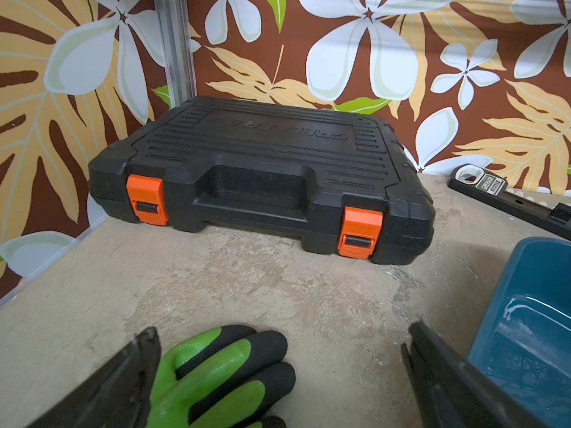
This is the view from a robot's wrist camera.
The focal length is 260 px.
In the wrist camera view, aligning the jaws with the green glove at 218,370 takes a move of 4.6 cm to the left and 8.4 cm down.
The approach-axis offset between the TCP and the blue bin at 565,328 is 8.6 cm.
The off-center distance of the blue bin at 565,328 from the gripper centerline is 24.1 cm to the right.
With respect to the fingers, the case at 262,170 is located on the left.
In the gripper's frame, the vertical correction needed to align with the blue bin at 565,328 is 10.8 cm down.
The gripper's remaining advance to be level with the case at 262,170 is 19.9 cm.
